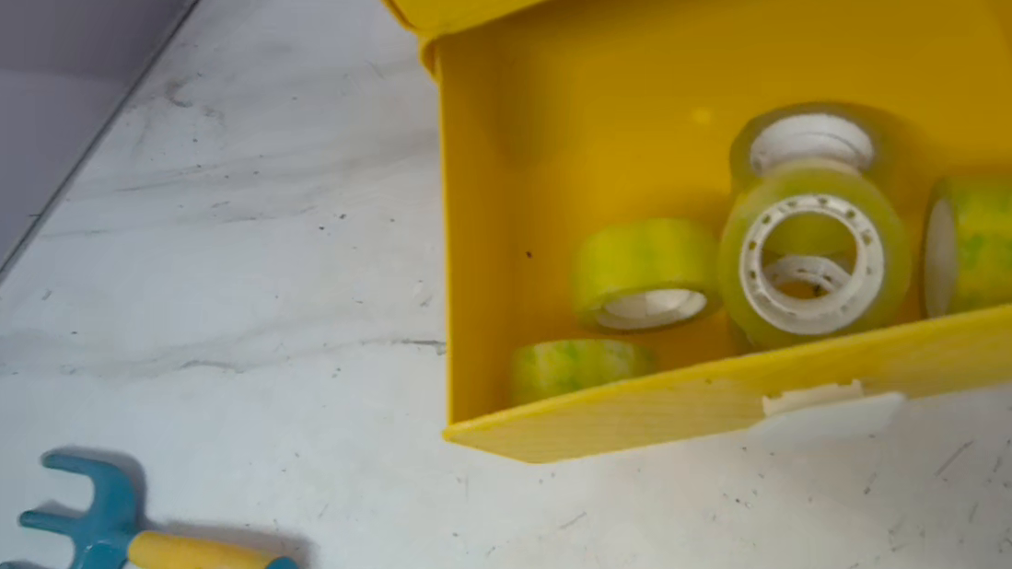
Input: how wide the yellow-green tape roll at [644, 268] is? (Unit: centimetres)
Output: 4.1
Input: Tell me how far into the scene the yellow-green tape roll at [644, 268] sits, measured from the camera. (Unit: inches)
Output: 6.9
